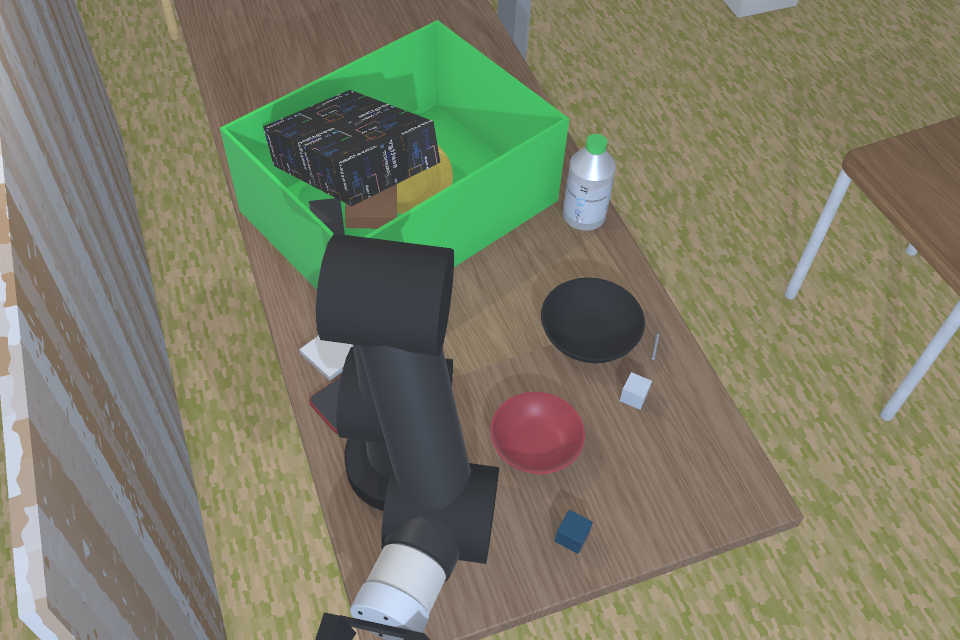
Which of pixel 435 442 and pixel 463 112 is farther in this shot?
pixel 463 112

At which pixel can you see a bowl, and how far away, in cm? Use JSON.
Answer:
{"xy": [592, 320], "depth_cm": 137.9}

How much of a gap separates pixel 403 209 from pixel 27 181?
20.87 inches

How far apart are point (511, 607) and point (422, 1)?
3.910 ft

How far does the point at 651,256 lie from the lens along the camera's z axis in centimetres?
244.9

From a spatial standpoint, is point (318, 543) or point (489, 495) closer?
point (489, 495)

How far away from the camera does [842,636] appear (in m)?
1.872

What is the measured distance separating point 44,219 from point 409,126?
19.01 inches

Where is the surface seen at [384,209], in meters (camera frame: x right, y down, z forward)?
(-0.136, -0.158, 1.365)

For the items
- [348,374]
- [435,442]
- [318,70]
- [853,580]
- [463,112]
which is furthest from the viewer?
[853,580]

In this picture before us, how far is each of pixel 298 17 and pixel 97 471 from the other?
3.507 feet

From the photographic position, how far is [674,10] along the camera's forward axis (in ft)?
10.124

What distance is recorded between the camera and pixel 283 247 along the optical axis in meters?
1.416

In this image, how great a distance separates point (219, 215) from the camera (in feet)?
8.149

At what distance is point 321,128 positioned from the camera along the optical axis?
135.1 cm

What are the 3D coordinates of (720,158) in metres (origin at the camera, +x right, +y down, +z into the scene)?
(0.672, -0.452, 2.676)

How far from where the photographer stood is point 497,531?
46.54 inches

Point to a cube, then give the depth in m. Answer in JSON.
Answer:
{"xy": [573, 531], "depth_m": 1.150}

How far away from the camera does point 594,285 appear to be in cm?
138.2
